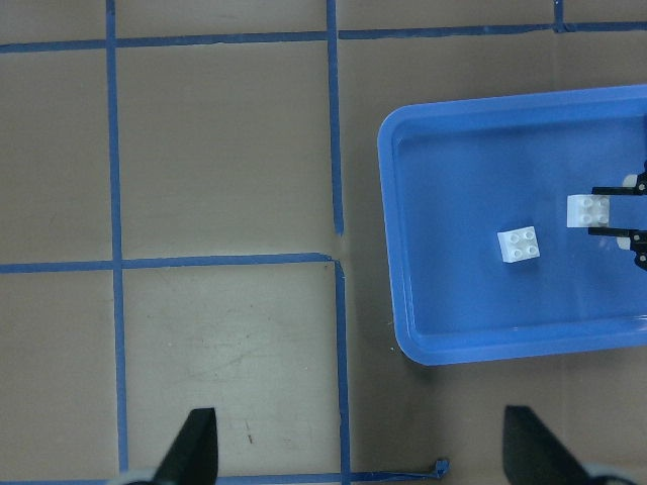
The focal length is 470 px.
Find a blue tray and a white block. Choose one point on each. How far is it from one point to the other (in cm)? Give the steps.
Blue tray: at (475, 169), depth ≈ 50.7 cm
White block: at (520, 245), depth ≈ 48.7 cm
Gap in the image plane ≈ 9.1 cm
Depth gap = 50.7 - 48.7 = 2.0 cm
Distance = √(gap in the image plane² + depth gap²) = √(9.1² + 2.0²) = 9.3 cm
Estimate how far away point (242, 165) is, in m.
0.512
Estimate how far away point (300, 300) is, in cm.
51.0
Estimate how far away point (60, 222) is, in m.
0.513
